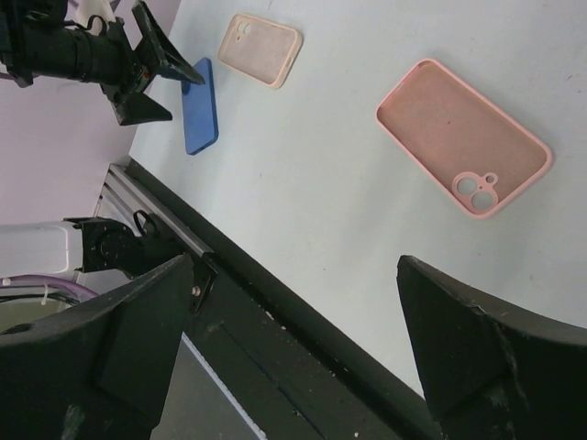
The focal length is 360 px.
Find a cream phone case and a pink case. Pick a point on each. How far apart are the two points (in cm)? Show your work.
Cream phone case: at (260, 48), depth ~ 48.4 cm
Pink case: at (478, 153), depth ~ 29.7 cm
Difference across the image ~ 27.0 cm
Depth difference = 48.4 - 29.7 = 18.7 cm
Distance = sqrt(difference across the image**2 + depth difference**2) = sqrt(27.0**2 + 18.7**2) = 32.8 cm
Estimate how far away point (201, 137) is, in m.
0.54
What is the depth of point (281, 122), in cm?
44.7
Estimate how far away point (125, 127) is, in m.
0.72
